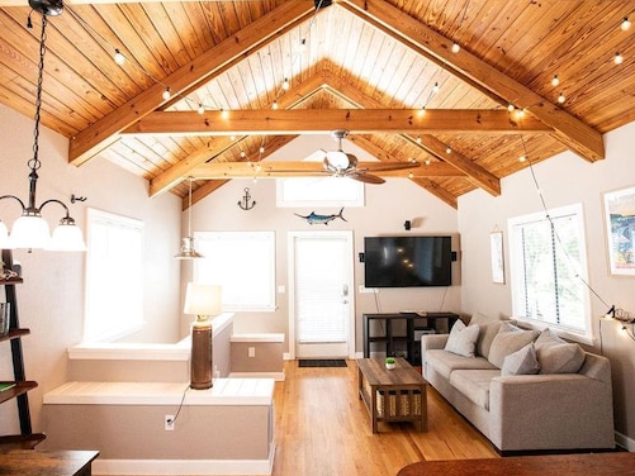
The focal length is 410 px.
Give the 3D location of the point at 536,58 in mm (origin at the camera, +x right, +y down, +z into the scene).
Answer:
(1762, -1448, 3351)

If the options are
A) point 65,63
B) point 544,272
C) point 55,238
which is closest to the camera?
point 55,238

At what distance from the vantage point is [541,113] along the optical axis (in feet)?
12.2

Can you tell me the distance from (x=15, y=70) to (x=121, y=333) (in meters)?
2.93

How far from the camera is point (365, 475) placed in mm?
3286

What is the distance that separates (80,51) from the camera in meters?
2.76

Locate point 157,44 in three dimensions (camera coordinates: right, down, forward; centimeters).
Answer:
(-122, -148, 309)

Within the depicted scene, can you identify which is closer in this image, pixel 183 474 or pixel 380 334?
pixel 183 474

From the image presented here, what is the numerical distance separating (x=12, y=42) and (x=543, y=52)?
3713 mm

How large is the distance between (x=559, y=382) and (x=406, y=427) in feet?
4.88

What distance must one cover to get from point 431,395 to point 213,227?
4.20m

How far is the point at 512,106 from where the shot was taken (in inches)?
151

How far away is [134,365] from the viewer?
3.52 m

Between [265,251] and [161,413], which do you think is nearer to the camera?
[161,413]

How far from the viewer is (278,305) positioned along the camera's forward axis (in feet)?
22.8

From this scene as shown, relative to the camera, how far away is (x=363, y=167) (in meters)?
4.77

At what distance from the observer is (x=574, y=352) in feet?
12.2

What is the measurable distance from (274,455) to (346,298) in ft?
12.0

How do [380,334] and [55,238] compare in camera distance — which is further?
[380,334]

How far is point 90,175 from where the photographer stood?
3942 mm

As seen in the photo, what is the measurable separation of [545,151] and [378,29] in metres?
2.32

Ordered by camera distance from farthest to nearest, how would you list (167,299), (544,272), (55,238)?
1. (167,299)
2. (544,272)
3. (55,238)

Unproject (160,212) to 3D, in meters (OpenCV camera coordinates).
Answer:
(-2.30, -0.38, 5.98)
